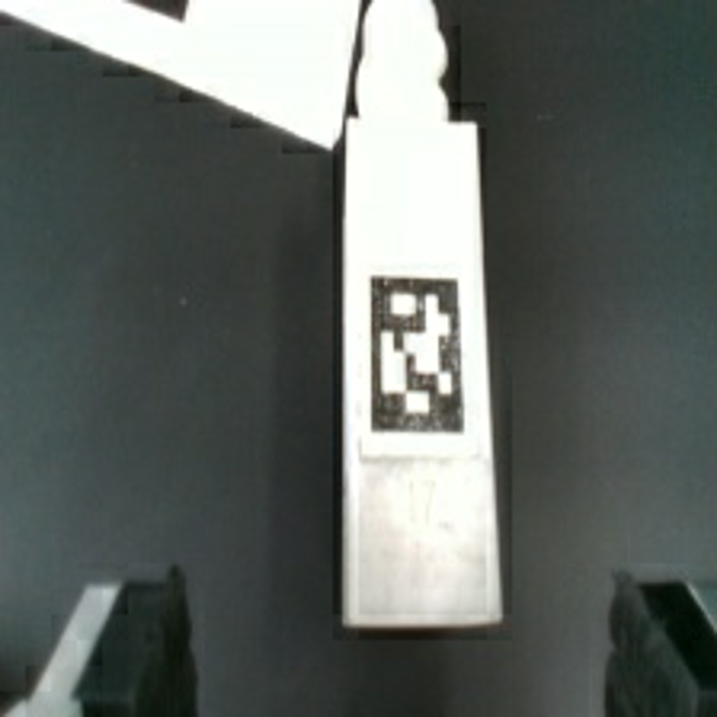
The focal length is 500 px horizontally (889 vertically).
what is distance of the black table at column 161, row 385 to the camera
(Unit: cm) 13.4 cm
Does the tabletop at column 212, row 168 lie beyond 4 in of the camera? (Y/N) Y
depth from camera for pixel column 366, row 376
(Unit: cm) 10.7 cm
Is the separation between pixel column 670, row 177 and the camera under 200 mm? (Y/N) Y
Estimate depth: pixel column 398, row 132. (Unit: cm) 11.6 cm
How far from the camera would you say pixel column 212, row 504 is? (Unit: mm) 129 mm
